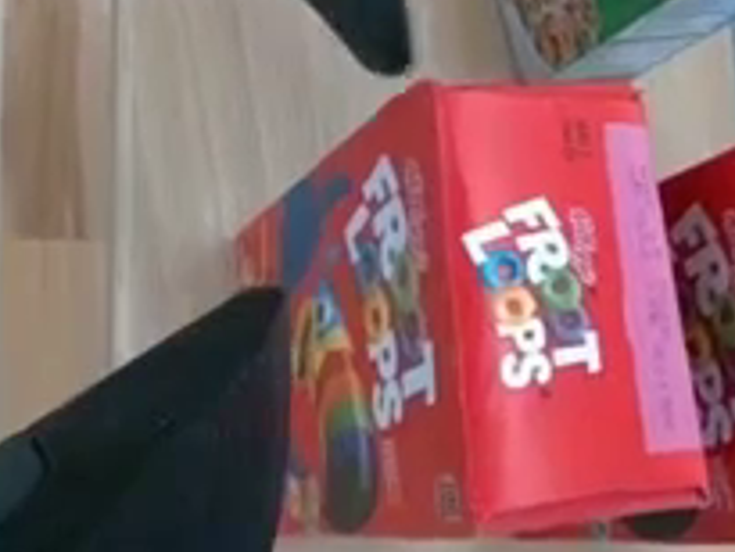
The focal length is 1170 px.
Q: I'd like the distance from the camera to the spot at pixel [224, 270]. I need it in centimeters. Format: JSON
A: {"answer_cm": 29.0}
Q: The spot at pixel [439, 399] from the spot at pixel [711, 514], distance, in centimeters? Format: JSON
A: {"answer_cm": 8.0}
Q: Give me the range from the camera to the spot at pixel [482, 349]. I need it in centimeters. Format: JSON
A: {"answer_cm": 17.3}
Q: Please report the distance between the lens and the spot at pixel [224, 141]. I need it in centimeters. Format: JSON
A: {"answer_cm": 29.6}
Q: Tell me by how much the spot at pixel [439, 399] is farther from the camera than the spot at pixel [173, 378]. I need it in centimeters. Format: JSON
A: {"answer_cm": 9.4}
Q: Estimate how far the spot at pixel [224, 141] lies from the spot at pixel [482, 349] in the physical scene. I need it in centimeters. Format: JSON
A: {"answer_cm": 14.1}
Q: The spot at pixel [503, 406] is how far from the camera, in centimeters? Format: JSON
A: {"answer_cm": 17.2}
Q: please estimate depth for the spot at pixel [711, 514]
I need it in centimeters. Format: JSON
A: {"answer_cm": 22.9}
